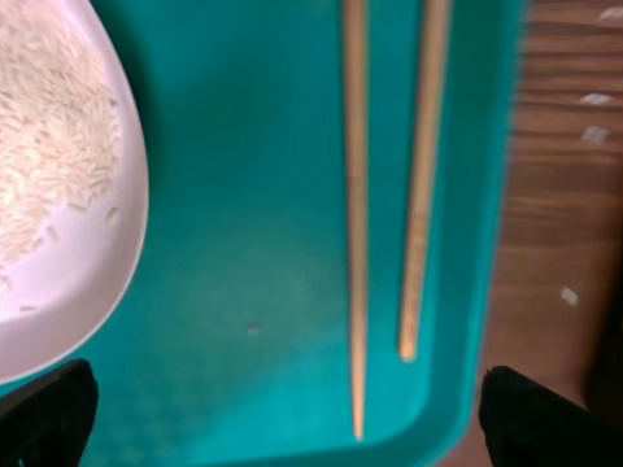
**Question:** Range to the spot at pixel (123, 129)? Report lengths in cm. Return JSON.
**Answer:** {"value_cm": 13.4}

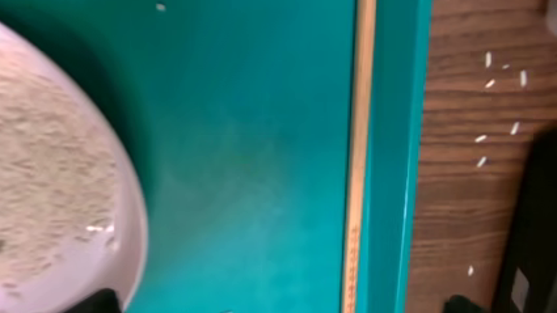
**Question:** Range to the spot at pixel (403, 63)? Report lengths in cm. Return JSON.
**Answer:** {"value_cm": 16.9}

